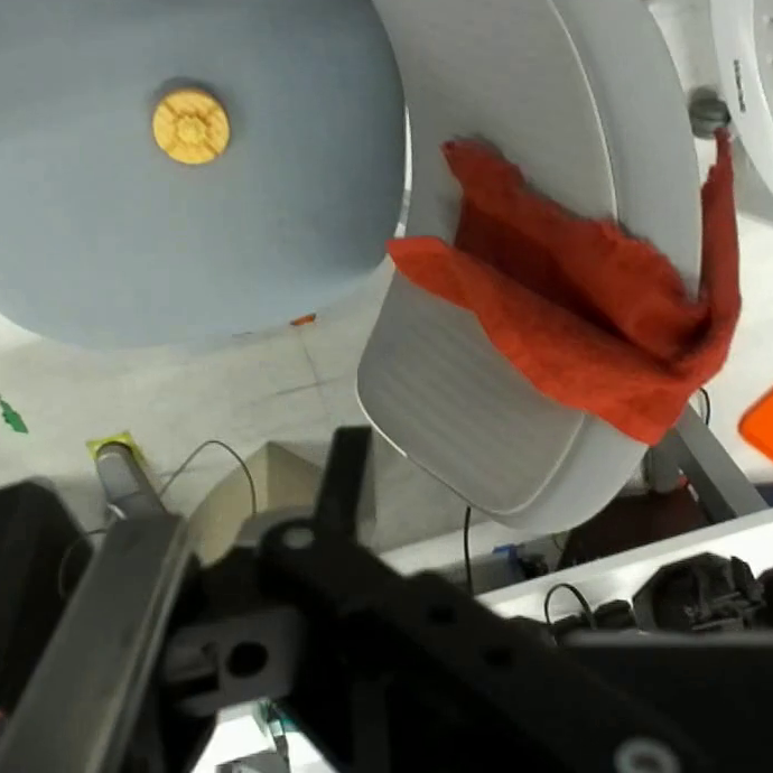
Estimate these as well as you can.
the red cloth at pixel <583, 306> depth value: 55 cm
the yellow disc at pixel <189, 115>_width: 7 cm
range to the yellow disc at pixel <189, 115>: 80 cm
